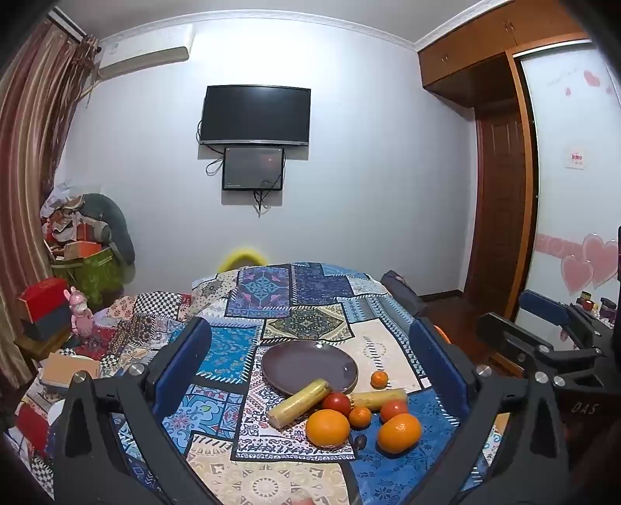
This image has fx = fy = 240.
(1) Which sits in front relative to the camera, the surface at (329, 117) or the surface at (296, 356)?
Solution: surface at (296, 356)
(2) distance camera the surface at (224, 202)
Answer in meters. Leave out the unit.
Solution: 1.51
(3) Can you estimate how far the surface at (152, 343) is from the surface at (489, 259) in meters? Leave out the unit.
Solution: 2.56
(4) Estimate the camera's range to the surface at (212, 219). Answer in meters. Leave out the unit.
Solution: 1.51
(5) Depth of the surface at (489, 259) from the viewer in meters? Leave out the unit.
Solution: 1.79
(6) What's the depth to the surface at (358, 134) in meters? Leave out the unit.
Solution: 1.61
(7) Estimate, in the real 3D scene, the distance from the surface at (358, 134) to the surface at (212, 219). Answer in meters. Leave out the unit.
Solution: 1.21
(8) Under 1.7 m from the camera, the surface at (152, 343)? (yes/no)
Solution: yes
